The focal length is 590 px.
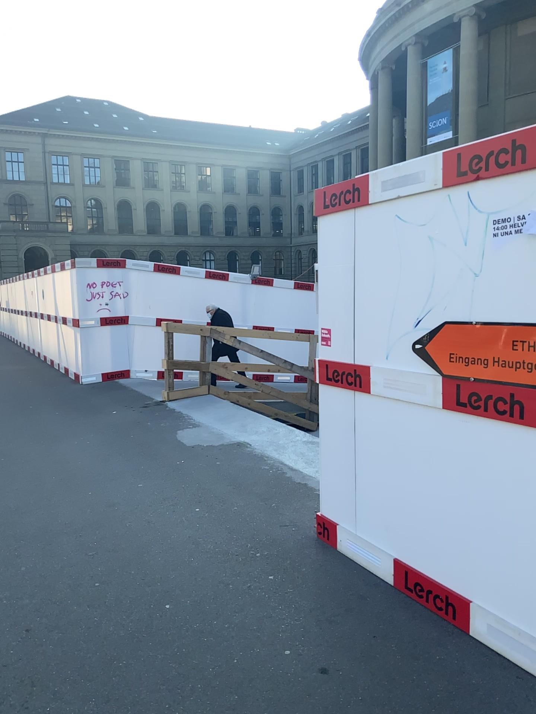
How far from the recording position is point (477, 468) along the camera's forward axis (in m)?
2.51

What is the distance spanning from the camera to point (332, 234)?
329 centimetres

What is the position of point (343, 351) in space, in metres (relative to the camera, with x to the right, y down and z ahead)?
(0.43, 0.01, 3.29)

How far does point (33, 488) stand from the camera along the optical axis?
4.61 m

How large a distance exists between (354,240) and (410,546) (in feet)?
5.20

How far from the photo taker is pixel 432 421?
2.72 metres

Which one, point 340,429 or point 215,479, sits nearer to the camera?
point 340,429

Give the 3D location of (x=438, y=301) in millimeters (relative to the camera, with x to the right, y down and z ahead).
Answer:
(758, -212, 2617)

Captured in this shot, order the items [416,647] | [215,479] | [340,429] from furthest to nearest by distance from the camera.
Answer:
1. [215,479]
2. [340,429]
3. [416,647]

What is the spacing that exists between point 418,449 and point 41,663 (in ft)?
6.27

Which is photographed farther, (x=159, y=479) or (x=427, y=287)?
(x=159, y=479)

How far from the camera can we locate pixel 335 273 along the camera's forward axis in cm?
332

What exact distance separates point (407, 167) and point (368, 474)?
1.58m

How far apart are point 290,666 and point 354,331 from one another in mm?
1648

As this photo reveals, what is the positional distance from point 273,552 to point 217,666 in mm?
1038

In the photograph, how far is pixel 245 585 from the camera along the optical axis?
3.06m

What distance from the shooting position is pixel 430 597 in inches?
109

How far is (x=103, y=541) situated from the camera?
364 centimetres

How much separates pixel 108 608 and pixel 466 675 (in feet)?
5.45

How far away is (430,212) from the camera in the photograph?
2650mm

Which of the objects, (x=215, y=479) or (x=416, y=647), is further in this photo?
(x=215, y=479)

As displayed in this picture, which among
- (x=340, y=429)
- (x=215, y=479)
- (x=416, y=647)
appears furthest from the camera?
(x=215, y=479)

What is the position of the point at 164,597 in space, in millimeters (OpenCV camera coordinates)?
(-515, 1249, 2982)
